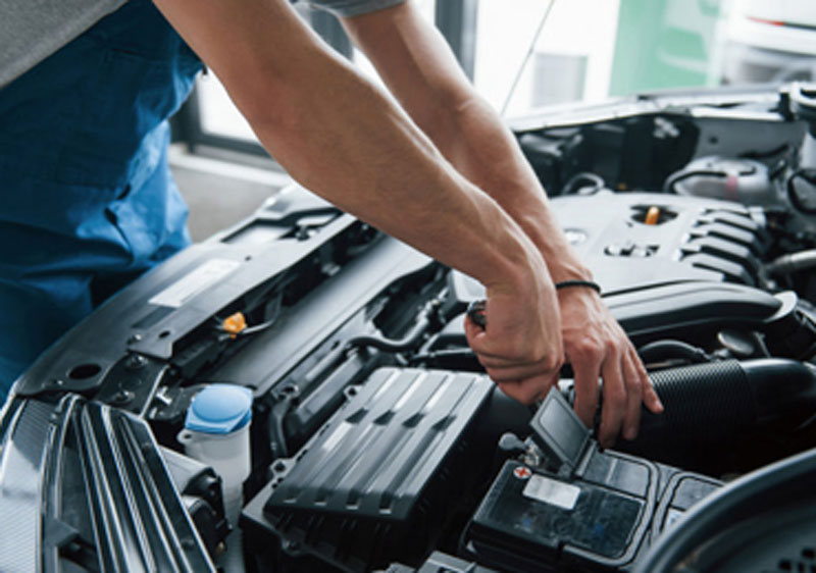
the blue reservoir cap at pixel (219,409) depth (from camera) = 40.4 inches
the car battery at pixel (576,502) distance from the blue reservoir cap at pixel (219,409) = 13.8 inches
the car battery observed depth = 37.1 inches
